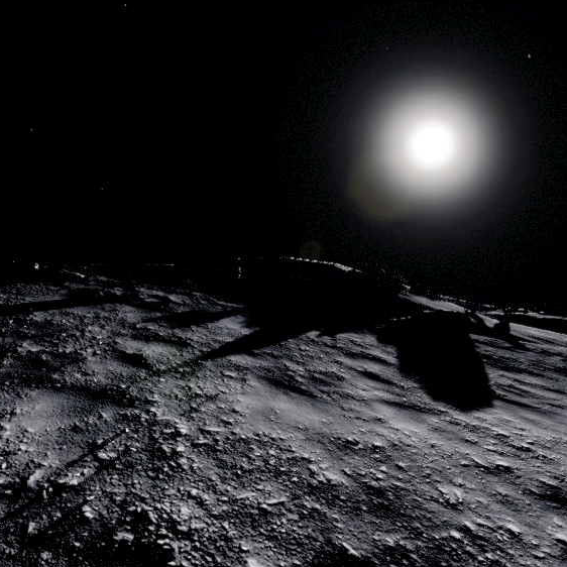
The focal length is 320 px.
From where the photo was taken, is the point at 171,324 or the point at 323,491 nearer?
the point at 323,491

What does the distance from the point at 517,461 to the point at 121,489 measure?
399 cm

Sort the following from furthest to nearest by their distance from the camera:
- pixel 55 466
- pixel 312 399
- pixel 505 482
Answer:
pixel 312 399
pixel 505 482
pixel 55 466

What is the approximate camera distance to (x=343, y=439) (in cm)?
356

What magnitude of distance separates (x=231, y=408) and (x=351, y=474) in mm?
1587

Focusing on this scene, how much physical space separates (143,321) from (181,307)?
5.45 ft

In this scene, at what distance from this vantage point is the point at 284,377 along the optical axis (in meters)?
5.27

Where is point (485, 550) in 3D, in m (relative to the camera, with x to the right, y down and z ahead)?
(1.44, 1.91, 2.35)

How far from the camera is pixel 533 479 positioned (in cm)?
327

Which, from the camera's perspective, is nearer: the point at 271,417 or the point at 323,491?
the point at 323,491

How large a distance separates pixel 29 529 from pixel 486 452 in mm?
4274

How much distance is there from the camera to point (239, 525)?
2.28 metres

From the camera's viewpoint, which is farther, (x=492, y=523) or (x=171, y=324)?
(x=171, y=324)

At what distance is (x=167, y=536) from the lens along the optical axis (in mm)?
2125

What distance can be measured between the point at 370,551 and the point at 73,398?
11.0ft

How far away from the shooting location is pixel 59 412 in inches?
131

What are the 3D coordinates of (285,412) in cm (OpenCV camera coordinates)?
(2, 160, 400)

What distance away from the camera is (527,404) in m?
5.88

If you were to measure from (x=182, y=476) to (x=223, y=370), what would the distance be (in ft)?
8.09

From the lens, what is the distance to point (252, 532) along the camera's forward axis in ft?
7.36

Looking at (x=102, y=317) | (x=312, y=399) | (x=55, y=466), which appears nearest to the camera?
(x=55, y=466)

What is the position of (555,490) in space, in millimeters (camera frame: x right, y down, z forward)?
(2589, 1985, 3138)

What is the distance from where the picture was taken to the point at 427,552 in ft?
7.44
